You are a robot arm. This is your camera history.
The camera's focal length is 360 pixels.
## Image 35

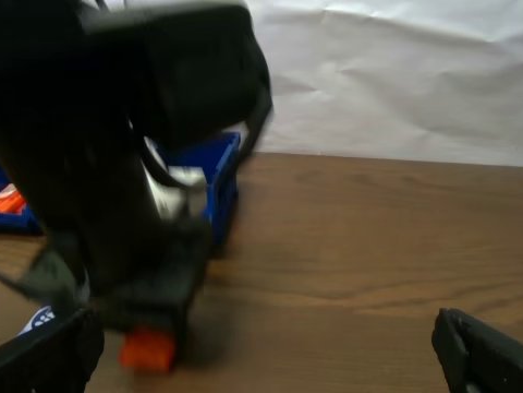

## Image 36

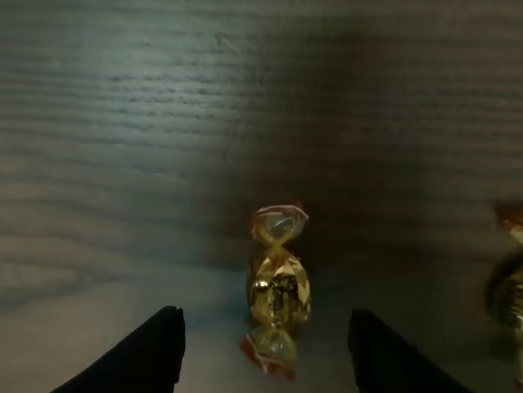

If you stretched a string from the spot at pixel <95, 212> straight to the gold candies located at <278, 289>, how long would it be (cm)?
roughly 6.3 centimeters
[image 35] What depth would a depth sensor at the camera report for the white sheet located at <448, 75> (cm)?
roughly 53.4 centimeters
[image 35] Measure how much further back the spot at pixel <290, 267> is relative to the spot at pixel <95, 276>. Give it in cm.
roughly 18.4 centimeters
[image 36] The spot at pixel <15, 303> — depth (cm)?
roughly 12.2 centimeters
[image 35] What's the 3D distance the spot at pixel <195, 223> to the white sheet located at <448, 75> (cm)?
roughly 49.1 centimeters
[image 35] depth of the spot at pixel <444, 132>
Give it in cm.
roughly 58.0 centimeters
